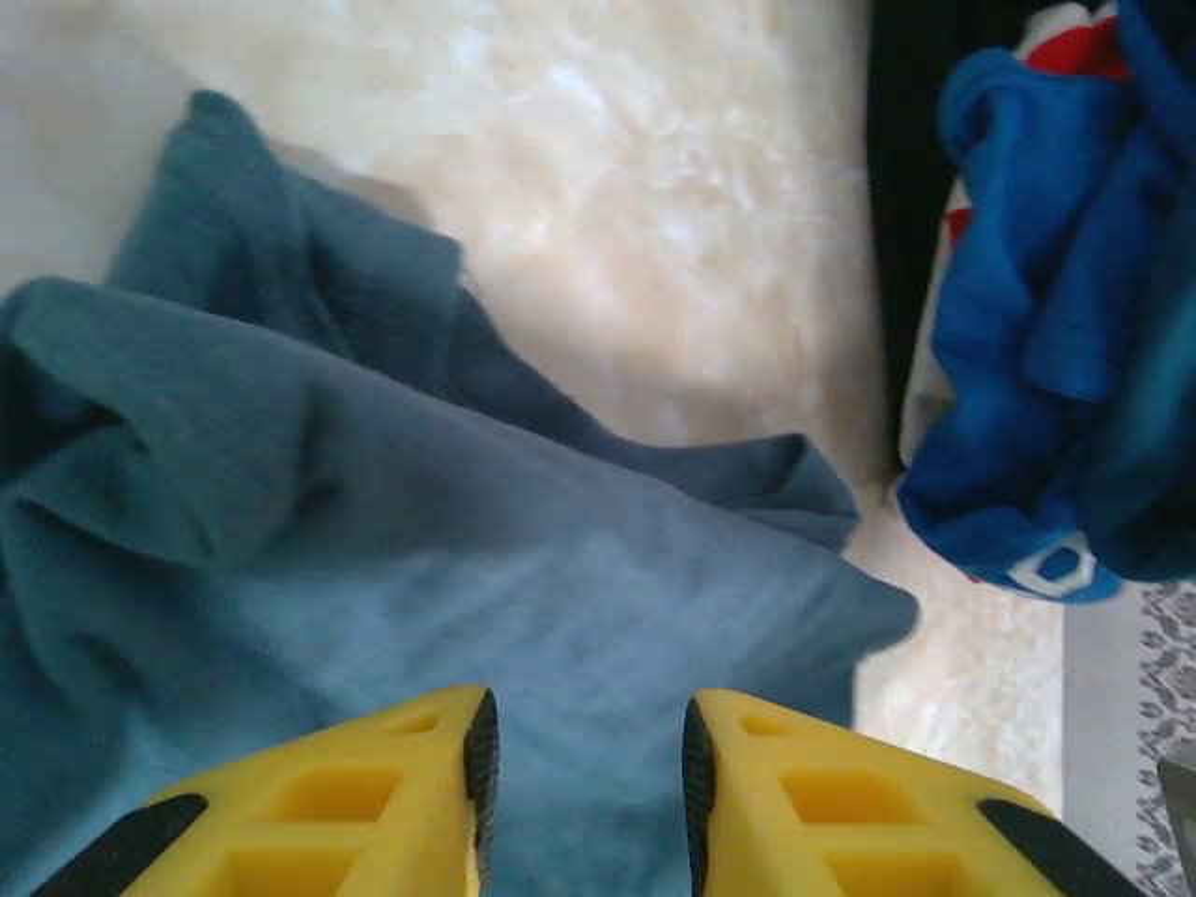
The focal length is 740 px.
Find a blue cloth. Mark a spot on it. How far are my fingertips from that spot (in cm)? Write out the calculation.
Where the fingertips would meet: at (592, 723), depth ≈ 9.4 cm
Blue cloth: at (1073, 169), depth ≈ 22.0 cm
Forward = object depth − fingertip depth = 22.0 − 9.4 = 12.6 cm
Right of the fingertips ≈ 14.7 cm
Down from the fingertips ≈ -12.1 cm
Distance = √(forward² + right² + down²) = √(12.6² + 14.7² + (-12.1)²) = 22.8 cm
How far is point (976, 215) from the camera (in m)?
0.234
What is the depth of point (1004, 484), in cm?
26.5
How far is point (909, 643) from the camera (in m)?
0.348
